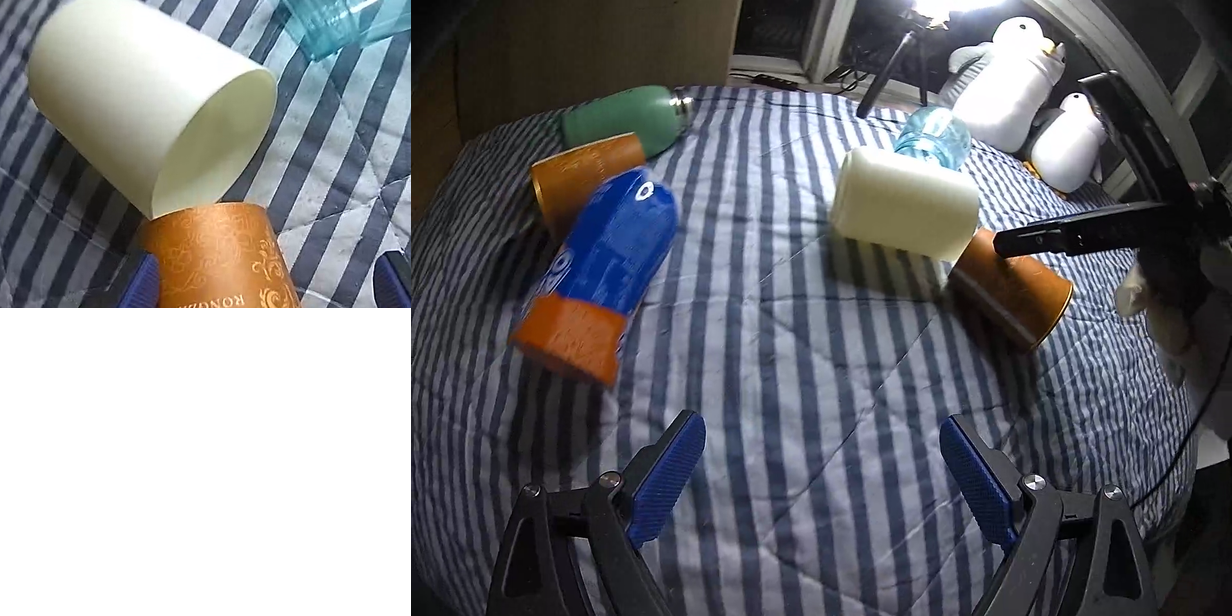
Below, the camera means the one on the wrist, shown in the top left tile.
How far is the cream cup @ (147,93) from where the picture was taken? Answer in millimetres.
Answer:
127
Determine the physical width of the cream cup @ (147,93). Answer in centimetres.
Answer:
6.6
